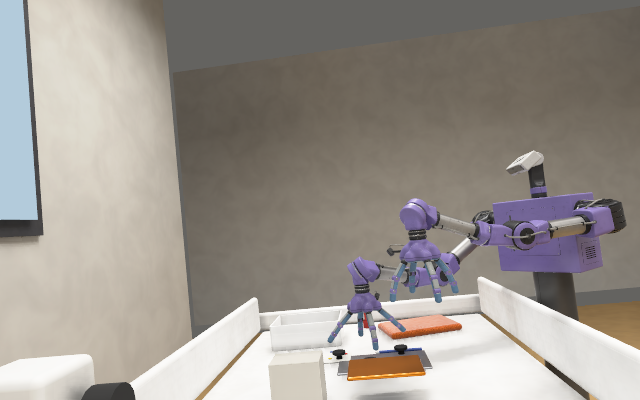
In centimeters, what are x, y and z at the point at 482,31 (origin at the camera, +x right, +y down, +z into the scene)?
(254.9, -264.3, 691.3)

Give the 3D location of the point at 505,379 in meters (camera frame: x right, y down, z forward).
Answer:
(0.619, 0.599, 1.470)

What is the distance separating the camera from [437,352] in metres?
1.832

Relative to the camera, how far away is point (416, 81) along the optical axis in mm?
6976

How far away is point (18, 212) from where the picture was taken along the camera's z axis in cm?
216.1

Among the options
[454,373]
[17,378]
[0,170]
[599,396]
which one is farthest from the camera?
[0,170]

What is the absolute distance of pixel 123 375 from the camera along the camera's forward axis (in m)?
3.004

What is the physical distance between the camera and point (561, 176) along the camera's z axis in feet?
21.958

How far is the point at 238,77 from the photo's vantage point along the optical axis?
23.831 feet

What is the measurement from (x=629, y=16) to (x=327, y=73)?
466.9 centimetres

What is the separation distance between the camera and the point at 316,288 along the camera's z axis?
6.972m

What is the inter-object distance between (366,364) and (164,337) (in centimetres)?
269.1

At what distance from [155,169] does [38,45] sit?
1.447 m

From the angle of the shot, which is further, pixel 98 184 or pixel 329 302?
pixel 329 302

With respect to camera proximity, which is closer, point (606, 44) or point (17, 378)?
point (17, 378)

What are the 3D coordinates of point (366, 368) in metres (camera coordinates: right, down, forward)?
(0.149, 0.541, 1.414)

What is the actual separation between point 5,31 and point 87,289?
1.496 m

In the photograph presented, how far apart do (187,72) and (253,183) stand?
218.6cm

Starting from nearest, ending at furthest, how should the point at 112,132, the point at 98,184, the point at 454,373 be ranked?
1. the point at 454,373
2. the point at 98,184
3. the point at 112,132

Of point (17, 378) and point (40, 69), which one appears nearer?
point (17, 378)

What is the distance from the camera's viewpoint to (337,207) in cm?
700.2

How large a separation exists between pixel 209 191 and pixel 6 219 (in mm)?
5147

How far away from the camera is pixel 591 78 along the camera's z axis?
6.719 m
